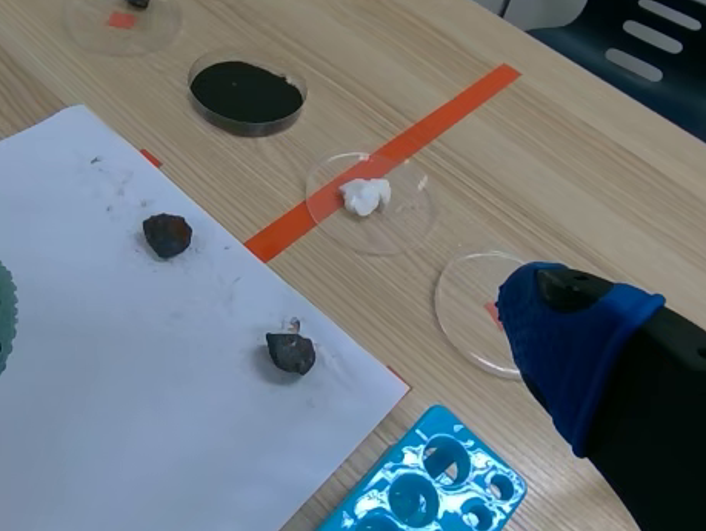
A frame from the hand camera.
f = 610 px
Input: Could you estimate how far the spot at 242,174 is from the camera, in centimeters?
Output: 40.6 cm
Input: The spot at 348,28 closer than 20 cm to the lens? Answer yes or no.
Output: no
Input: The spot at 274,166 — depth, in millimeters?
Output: 417 mm
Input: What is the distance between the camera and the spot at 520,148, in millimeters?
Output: 485 mm
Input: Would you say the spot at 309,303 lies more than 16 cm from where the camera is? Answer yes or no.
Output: yes
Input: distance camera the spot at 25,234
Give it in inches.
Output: 13.5 in
